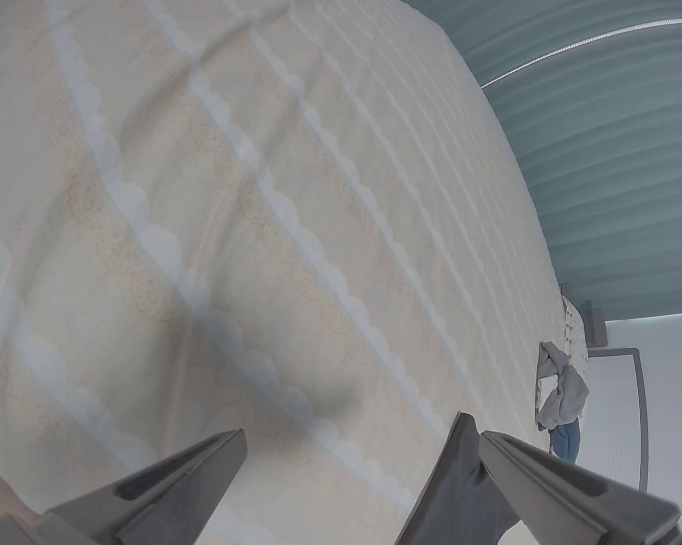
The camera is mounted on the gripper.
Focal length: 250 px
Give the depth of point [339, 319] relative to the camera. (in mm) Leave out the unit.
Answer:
168
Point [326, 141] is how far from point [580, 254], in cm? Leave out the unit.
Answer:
174.6
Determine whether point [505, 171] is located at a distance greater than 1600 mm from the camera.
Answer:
no
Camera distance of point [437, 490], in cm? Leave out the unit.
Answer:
17.0
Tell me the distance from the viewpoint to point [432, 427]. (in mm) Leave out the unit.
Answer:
202
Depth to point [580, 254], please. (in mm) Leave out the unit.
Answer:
1174
